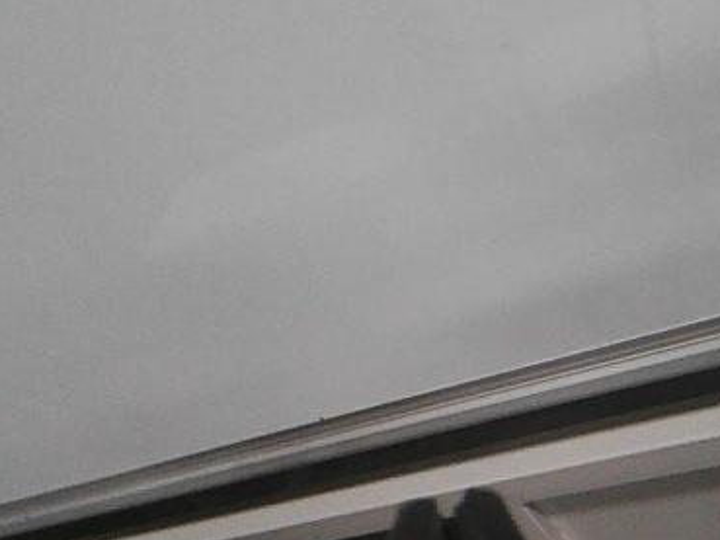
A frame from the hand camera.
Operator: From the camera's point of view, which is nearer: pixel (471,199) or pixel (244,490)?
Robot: Pixel (471,199).
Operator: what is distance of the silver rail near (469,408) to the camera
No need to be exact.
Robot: Approx. 14 in.
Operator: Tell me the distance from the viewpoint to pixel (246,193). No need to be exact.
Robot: Approx. 12 in.
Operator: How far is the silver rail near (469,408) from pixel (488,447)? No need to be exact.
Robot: Approx. 2 in.
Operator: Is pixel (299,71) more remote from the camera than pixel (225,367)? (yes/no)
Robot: No.
